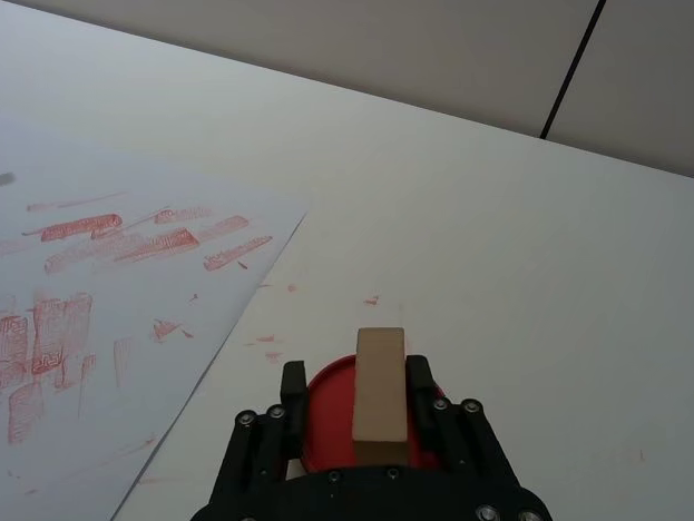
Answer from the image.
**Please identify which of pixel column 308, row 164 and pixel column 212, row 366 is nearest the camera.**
Pixel column 212, row 366

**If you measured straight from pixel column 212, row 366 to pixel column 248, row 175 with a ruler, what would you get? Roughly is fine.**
15 centimeters

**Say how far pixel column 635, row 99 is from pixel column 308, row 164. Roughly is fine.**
27 centimeters

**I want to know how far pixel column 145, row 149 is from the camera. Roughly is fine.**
31 centimeters

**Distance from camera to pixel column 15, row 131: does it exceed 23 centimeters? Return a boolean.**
True

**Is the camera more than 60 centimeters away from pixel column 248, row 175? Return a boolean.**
False

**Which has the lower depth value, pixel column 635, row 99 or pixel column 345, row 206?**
Pixel column 345, row 206

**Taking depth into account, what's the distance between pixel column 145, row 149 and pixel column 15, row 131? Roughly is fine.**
9 centimeters

